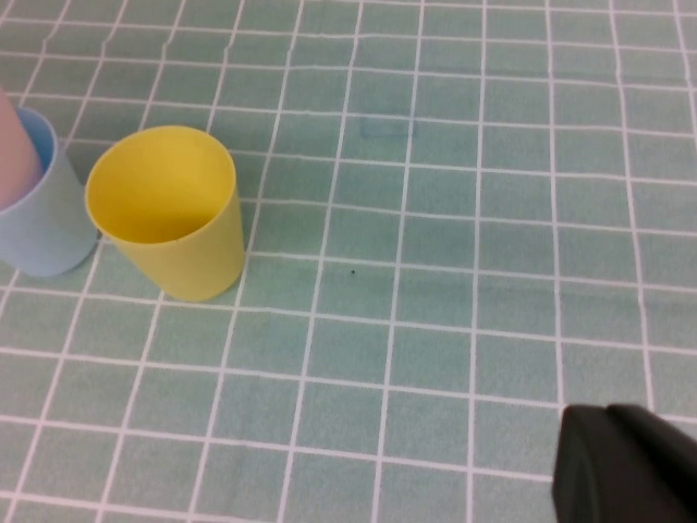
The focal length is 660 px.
pixel (490, 44) depth: 497 millimeters
pixel (538, 175) camera range: 440 millimeters
pixel (579, 337) distance from lens: 385 millimeters
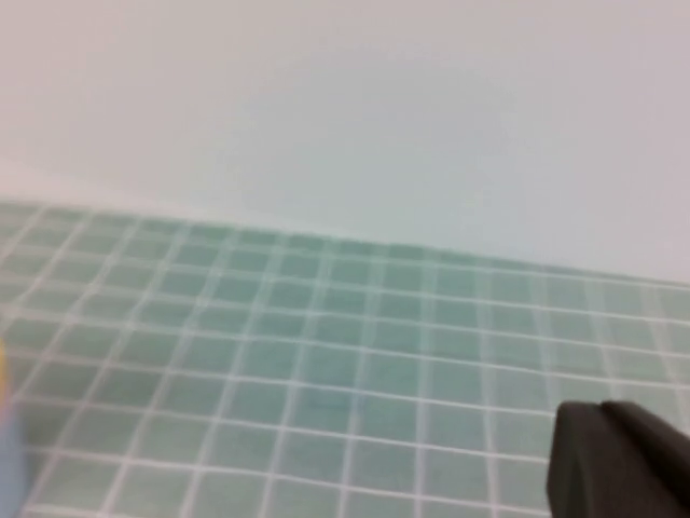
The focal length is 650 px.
pixel (532, 428) depth: 454 millimeters
pixel (303, 328) camera range: 520 millimeters
pixel (405, 500) distance from lens: 408 millimeters
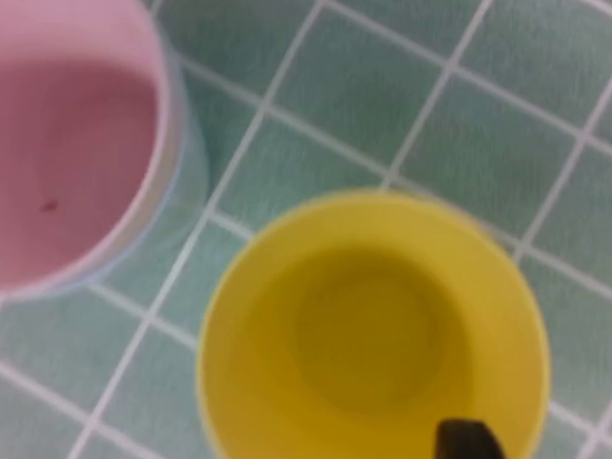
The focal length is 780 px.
pixel (554, 96) depth: 260 millimeters
pixel (46, 437) camera range: 263 millimeters
pixel (368, 371) distance from lens: 254 millimeters
